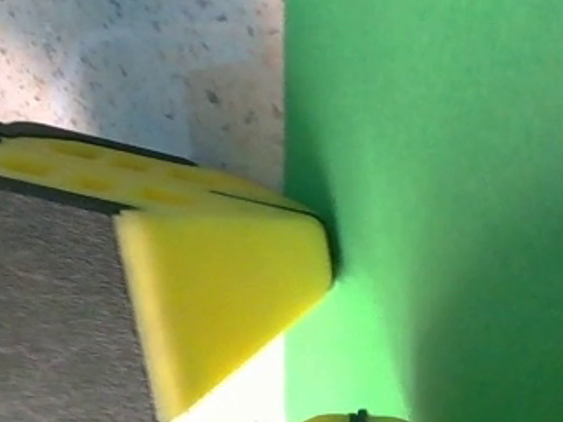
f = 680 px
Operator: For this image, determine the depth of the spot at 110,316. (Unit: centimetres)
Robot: 10.4 centimetres
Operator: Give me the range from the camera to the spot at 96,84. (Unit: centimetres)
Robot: 18.8 centimetres
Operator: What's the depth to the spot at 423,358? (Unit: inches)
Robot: 4.6 inches
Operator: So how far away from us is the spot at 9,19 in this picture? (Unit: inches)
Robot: 8.8 inches
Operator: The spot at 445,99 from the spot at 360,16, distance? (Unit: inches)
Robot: 0.8 inches
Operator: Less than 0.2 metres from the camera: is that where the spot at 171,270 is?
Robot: Yep
